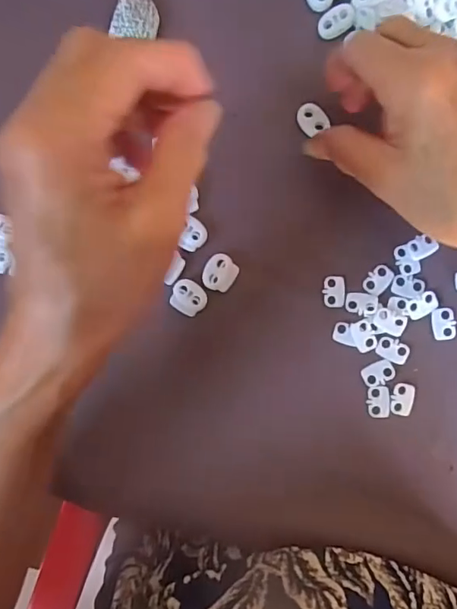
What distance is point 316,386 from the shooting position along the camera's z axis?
290 millimetres

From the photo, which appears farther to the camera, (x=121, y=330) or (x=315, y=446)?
(x=315, y=446)

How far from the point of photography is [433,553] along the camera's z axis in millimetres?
271

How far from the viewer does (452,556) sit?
271mm

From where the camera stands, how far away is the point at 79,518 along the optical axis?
0.337 meters

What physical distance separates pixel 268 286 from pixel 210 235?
4.7 centimetres

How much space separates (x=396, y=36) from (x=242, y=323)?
170mm

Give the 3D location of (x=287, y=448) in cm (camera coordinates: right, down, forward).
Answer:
(3.6, 8.7, 29.2)

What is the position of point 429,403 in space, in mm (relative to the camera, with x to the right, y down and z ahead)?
(118, 58, 283)

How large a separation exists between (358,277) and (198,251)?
98mm

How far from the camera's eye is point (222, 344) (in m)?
0.297

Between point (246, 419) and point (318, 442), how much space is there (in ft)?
0.148

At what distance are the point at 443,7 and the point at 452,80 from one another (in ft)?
0.348

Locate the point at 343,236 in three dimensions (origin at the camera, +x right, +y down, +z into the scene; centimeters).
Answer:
(6.9, -4.1, 28.8)

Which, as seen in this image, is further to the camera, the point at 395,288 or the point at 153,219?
the point at 395,288

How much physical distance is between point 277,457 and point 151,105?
0.208 m

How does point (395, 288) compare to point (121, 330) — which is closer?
point (121, 330)

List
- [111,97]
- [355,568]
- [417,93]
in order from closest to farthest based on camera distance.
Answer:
[111,97] < [417,93] < [355,568]

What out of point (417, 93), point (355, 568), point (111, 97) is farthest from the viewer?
point (355, 568)

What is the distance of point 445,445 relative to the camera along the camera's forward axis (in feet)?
0.921

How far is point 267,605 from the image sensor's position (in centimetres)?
21.3

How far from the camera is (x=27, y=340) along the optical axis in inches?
6.96

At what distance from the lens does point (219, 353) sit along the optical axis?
11.67 inches
